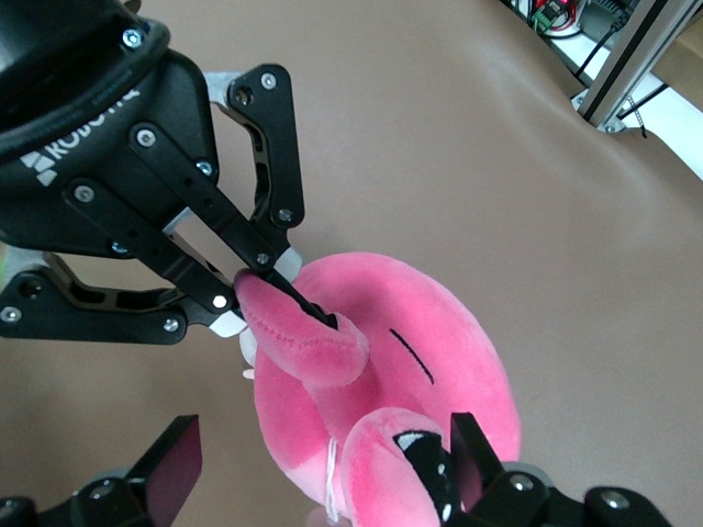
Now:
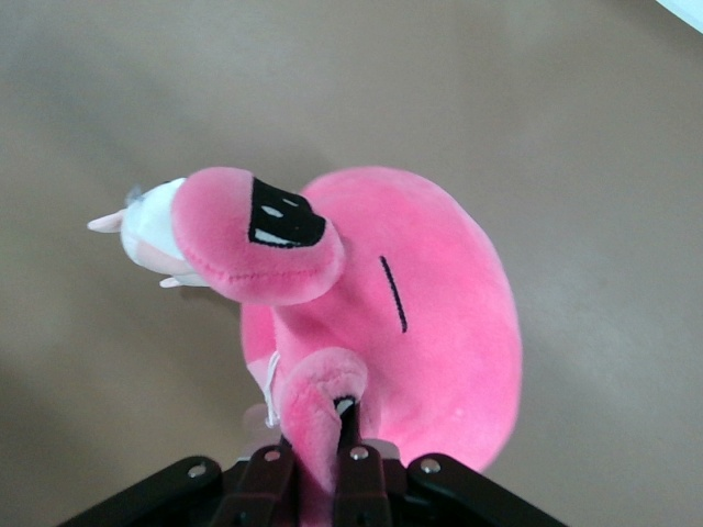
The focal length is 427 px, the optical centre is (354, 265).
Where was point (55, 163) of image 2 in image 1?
hidden
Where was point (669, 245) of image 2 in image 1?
out of view
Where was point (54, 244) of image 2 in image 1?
hidden
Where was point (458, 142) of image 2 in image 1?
[556, 312]
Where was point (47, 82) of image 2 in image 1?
hidden
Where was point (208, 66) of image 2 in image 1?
[338, 187]
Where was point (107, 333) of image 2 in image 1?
[173, 403]
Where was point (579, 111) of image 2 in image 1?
[677, 313]
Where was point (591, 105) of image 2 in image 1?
[689, 311]
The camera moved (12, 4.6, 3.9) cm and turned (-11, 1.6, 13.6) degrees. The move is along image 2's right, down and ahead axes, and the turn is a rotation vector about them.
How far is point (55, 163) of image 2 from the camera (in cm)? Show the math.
Match in image 1: hidden, so can't triangulate
Depth by eye ≈ 64.8 cm
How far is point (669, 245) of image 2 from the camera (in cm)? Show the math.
Match in image 1: out of view, so can't triangulate
Depth by eye ≈ 49.5 cm
